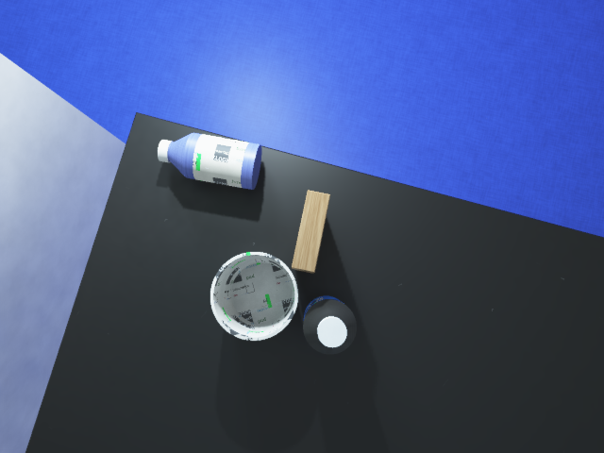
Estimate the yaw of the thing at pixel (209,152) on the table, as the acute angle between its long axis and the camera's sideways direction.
10°
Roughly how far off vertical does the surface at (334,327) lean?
90°
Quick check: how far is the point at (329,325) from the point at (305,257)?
3.0 in
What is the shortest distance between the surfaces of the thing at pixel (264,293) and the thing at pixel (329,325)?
0.5 in
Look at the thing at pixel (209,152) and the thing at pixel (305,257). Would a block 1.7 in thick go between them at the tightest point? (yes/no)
yes
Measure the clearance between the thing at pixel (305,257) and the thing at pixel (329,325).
1.3 in
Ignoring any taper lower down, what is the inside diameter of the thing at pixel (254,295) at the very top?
3.9 in
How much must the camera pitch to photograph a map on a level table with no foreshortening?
6°
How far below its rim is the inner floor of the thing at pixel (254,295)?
3.5 in
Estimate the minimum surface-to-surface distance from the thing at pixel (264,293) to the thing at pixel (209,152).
3.6 in
